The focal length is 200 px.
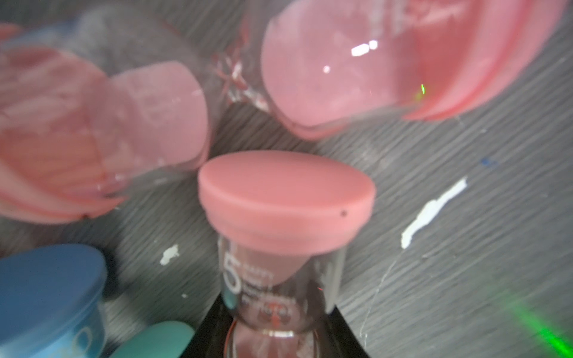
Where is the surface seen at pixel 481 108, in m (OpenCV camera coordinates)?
(0.067, -0.022, 0.066)

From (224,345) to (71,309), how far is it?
5.8 centimetres

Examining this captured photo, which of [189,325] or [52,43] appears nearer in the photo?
[52,43]

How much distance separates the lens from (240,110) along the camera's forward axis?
6.6 cm

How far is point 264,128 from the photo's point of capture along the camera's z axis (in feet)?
0.224

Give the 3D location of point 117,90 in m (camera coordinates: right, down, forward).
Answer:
(-0.050, -0.026, 0.062)

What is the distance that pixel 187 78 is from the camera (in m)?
0.062

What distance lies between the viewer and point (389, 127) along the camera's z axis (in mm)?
68

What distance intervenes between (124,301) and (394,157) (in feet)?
0.447

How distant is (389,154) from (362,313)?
0.246ft

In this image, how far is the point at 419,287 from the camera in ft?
0.306

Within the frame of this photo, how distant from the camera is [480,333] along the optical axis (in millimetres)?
103

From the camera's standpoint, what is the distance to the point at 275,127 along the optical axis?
0.068m

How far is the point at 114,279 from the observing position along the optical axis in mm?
94

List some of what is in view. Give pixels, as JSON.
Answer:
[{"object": "pink-capped glass hourglass", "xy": [285, 198]}]

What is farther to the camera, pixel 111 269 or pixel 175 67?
pixel 111 269

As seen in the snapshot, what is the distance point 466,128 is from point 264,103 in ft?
0.227
